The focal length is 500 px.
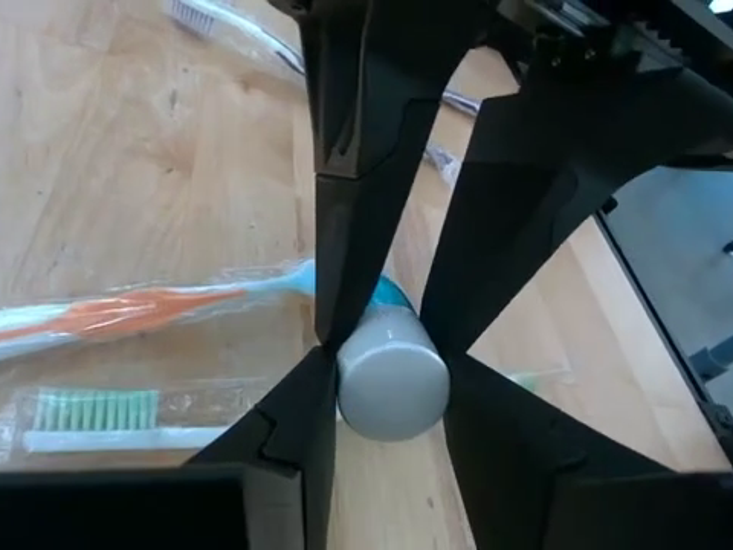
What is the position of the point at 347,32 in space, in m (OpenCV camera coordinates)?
(-0.004, -0.049, 0.101)

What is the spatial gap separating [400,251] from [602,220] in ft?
0.670

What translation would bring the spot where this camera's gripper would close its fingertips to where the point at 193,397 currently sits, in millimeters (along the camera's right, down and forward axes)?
(-58, 17, 37)

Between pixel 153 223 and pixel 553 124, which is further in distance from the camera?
pixel 153 223

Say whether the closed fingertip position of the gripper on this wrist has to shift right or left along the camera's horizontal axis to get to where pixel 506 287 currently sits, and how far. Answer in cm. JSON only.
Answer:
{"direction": "right", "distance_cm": 2.5}

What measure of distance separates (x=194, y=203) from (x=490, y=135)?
12.2 centimetres

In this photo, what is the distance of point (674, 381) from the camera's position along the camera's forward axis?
27.7 cm

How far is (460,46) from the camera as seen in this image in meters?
0.081

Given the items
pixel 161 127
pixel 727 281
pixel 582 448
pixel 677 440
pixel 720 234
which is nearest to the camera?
pixel 582 448

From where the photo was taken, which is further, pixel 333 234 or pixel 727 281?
pixel 727 281

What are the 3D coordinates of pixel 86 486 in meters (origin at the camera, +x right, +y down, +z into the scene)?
(-0.020, 0.015, 0.034)

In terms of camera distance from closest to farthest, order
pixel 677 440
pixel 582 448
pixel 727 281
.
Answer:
pixel 582 448 → pixel 677 440 → pixel 727 281

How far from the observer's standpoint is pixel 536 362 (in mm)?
232

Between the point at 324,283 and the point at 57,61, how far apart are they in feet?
0.620

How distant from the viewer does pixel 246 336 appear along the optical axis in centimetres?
16.9

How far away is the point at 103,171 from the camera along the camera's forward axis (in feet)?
0.605

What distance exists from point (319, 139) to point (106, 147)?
12.7cm

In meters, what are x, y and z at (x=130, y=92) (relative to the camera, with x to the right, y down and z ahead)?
(-0.107, -0.083, 0.218)

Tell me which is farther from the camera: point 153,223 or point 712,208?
point 712,208

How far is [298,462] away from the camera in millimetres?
60

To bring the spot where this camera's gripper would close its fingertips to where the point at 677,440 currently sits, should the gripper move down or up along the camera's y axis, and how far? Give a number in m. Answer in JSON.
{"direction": "down", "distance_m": 0.060}

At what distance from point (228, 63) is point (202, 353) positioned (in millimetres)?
182

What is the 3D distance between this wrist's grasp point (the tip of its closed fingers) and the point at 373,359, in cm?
1.9

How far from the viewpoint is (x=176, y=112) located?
224 mm

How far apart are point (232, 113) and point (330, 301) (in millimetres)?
176

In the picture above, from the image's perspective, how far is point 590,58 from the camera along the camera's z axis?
105 mm

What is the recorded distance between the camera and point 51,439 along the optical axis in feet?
0.376
